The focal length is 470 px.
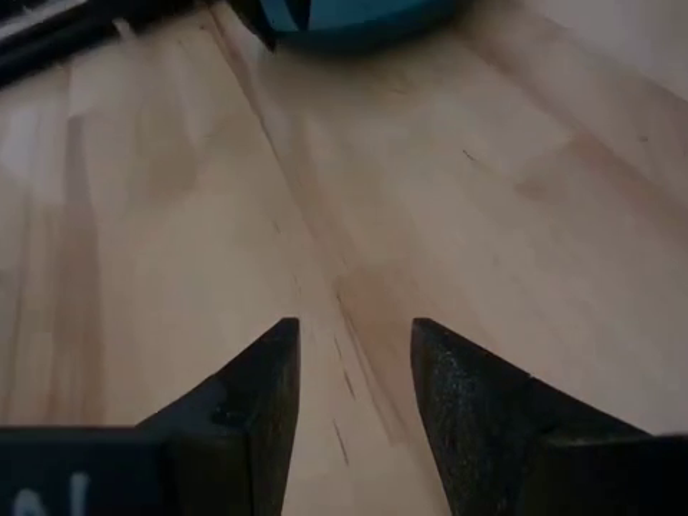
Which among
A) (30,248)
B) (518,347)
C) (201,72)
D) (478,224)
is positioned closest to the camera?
(518,347)

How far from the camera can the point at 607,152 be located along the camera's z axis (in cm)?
22.0

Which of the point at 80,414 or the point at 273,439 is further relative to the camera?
the point at 80,414

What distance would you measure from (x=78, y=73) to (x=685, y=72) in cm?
45.7

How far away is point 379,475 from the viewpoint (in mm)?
155

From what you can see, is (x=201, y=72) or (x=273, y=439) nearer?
(x=273, y=439)

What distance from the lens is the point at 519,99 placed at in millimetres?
256

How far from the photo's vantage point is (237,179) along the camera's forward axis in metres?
0.27

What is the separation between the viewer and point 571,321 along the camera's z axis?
174mm

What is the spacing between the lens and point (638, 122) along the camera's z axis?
227mm

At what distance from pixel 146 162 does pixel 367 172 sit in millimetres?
152

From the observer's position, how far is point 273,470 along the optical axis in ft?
0.24

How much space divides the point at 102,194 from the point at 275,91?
13.3 cm

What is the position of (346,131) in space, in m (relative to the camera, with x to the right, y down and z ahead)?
(0.001, -0.074, 0.271)

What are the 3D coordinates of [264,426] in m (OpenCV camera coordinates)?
(-0.011, 0.024, 0.065)

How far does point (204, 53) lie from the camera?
14.77 inches

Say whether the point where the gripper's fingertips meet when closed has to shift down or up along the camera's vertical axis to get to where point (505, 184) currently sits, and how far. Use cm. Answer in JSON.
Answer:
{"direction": "up", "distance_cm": 5.5}

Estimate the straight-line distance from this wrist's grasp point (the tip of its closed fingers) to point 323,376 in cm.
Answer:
7.7

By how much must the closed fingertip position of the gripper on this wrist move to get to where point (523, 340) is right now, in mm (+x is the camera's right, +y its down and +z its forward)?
(61, 10, 64)

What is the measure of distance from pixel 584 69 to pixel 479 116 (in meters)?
0.06

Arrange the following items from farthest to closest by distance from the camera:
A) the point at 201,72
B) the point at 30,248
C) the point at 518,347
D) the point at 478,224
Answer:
the point at 201,72 → the point at 30,248 → the point at 478,224 → the point at 518,347

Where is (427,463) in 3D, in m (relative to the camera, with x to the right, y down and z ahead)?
(0.028, 0.068, 0.154)

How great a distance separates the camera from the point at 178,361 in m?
0.20

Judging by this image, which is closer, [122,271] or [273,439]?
[273,439]

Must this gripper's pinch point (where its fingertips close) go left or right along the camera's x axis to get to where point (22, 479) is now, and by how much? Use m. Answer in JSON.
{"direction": "left", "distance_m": 0.029}

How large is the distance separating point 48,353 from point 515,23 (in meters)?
0.33

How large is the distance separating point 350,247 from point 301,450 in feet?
0.30
